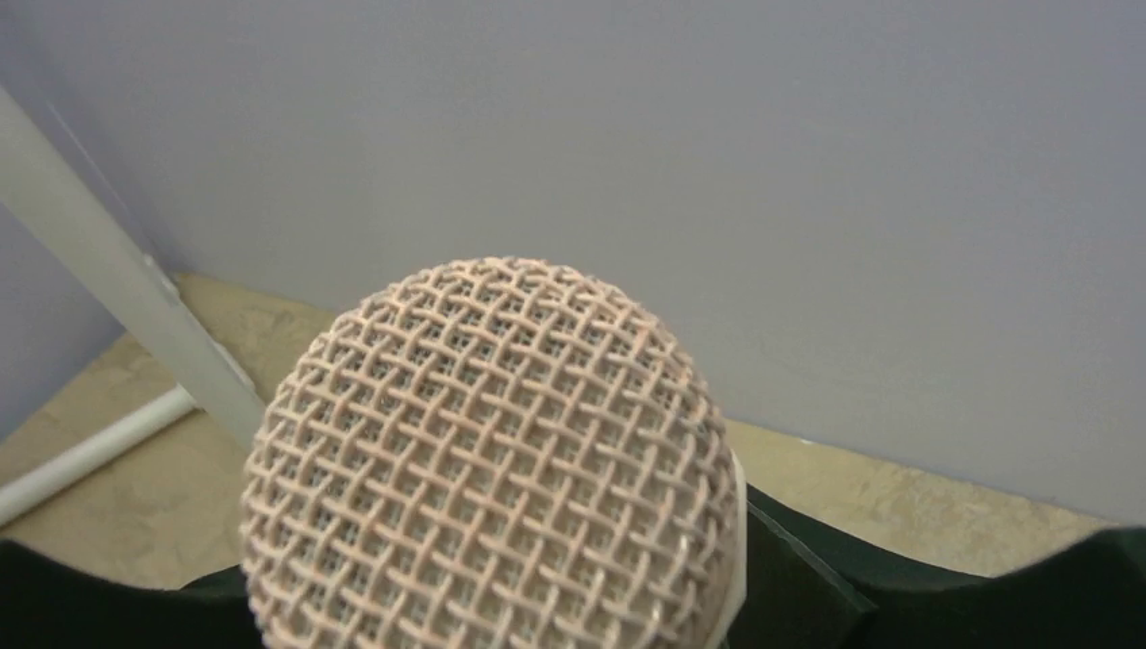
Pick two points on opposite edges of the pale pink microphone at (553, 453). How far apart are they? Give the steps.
True size ≈ 6.7 cm
Endpoints: (252, 453), (733, 453)
Apparent size = 733 - 252 = 481 px
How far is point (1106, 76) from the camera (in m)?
0.263
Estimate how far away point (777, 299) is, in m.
0.421
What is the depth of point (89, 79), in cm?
50.2
